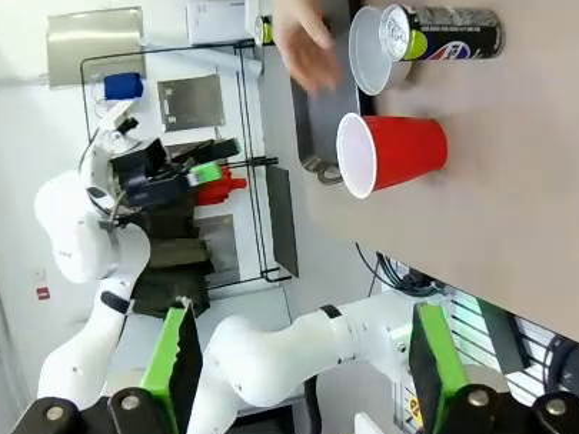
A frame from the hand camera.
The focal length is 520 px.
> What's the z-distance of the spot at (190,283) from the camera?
4235 millimetres
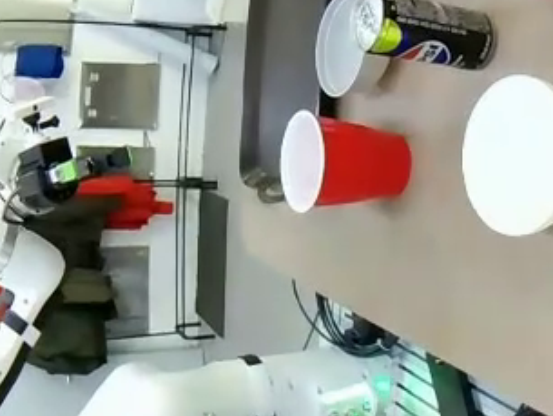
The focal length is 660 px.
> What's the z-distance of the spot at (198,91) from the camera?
4022 millimetres
